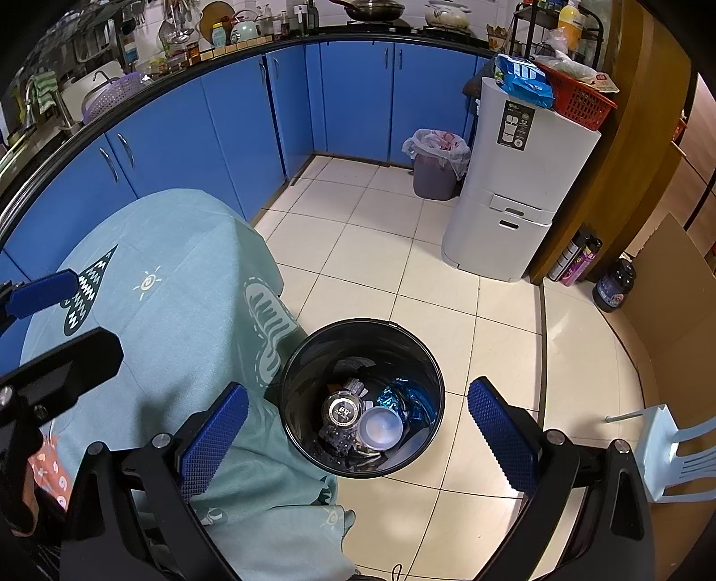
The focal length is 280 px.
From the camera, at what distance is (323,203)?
1258 millimetres

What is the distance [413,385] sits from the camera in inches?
20.88

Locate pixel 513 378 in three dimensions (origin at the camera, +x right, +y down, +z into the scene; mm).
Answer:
(520, 253, 790)

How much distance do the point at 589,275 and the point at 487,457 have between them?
0.932m

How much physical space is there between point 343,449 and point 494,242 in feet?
2.664

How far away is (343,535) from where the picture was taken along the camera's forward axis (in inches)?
11.23

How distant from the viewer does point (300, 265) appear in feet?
3.432

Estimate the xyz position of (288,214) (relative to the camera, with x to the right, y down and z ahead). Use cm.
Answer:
(-32.4, -41.5, 121.7)

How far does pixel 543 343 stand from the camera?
836 millimetres

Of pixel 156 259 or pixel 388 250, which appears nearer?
pixel 156 259

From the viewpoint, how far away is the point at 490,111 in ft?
1.729

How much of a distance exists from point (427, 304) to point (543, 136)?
2.224 feet

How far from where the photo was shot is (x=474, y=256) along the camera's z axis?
3.153 ft

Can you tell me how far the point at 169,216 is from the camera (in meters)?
0.334

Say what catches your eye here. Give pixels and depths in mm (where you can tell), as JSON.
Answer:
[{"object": "small plastic chair", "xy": [671, 452]}, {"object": "round black trash bin", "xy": [291, 402]}, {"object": "light teal cloth", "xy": [179, 277], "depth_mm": 266}, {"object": "lined grey bin", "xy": [436, 166], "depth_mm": 1097}, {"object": "dark jar", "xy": [613, 286]}, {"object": "white appliance", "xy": [519, 179], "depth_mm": 641}]

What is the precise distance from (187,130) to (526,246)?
3.940 ft

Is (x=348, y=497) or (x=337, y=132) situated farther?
(x=337, y=132)

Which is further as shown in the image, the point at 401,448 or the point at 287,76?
the point at 287,76
